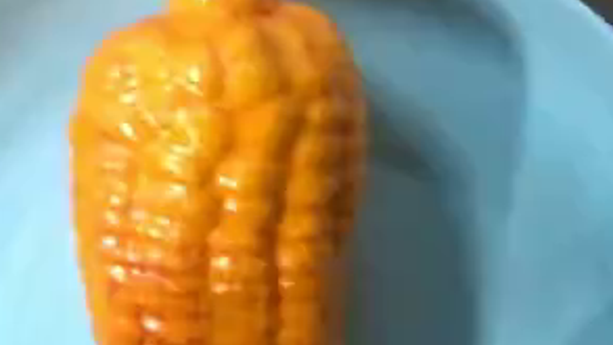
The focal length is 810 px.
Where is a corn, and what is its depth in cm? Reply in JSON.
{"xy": [224, 285], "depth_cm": 11.4}
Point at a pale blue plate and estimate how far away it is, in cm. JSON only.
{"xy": [607, 285], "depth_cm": 16.4}
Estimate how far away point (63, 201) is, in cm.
15.4
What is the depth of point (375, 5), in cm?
14.4
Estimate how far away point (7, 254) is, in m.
0.157
